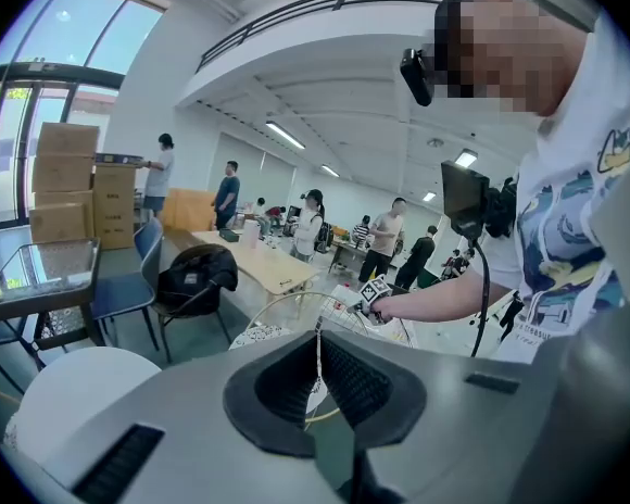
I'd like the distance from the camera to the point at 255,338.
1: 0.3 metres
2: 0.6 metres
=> 2: 0.6 metres
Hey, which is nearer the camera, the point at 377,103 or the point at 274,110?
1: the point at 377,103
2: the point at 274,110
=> 1: the point at 377,103
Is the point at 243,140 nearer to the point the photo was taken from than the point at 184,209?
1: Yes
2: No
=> 2: No
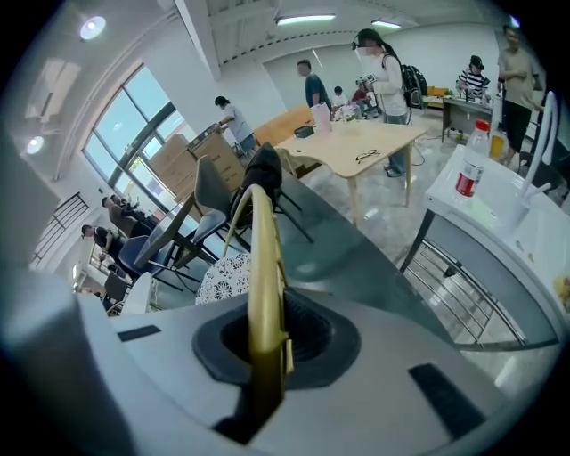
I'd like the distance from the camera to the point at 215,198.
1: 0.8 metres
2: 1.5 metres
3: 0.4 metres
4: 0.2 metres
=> 1: 0.8 metres
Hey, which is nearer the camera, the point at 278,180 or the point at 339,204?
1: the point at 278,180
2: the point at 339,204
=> 1: the point at 278,180
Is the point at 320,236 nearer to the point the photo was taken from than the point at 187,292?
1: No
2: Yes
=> 2: Yes
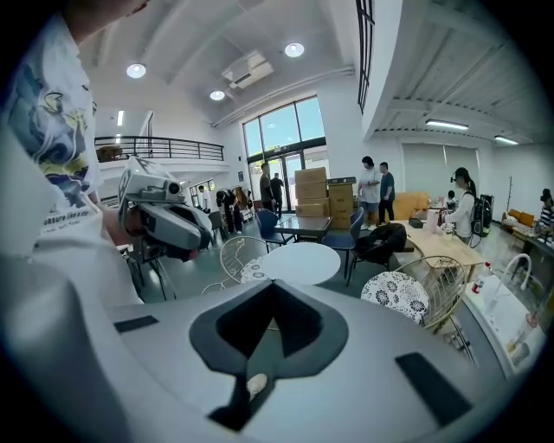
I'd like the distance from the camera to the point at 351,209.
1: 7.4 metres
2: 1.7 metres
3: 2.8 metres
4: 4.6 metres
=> 3: 2.8 metres
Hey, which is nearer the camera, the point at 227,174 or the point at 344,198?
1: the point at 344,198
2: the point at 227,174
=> 1: the point at 344,198
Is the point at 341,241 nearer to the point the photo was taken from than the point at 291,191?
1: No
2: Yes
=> 2: Yes
